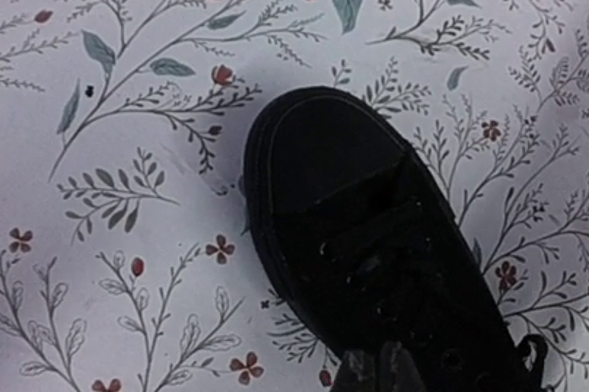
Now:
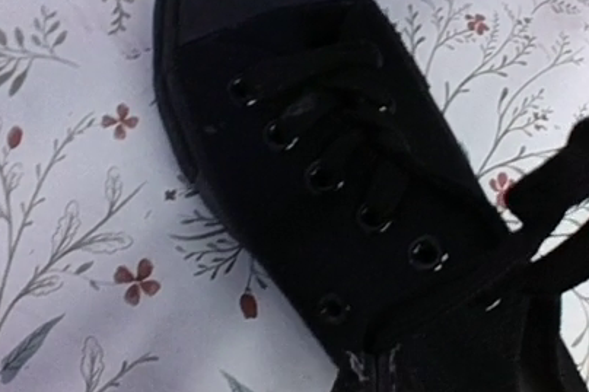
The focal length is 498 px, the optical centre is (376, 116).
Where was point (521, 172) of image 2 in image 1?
[520, 260]
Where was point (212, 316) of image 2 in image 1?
[300, 387]
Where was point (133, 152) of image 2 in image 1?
[233, 273]
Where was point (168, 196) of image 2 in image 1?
[263, 305]
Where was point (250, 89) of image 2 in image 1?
[333, 254]
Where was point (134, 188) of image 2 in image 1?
[238, 301]
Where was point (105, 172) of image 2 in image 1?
[214, 290]
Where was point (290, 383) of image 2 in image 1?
out of view
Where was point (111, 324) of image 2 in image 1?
out of view
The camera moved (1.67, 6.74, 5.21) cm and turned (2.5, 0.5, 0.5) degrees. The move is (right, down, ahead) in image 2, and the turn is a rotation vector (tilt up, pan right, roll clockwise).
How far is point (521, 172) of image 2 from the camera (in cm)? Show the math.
In image 1: (520, 260)
Lens distortion: too large to triangulate
Estimated depth ~ 21.2 cm
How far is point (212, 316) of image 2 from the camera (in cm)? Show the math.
In image 1: (300, 387)
Lens distortion: too large to triangulate
Estimated depth ~ 14.0 cm
